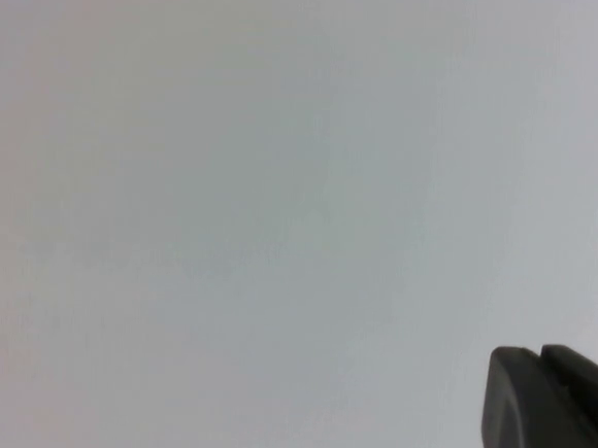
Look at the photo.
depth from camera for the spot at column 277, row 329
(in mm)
approx. 410 millimeters

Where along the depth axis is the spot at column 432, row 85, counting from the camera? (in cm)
approx. 38.3 centimeters

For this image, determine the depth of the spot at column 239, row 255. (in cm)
approx. 40.2 centimeters

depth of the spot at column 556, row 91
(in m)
approx. 0.384 meters

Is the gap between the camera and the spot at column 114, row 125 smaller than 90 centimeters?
yes

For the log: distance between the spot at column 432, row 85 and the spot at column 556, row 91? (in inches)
approx. 3.0 inches

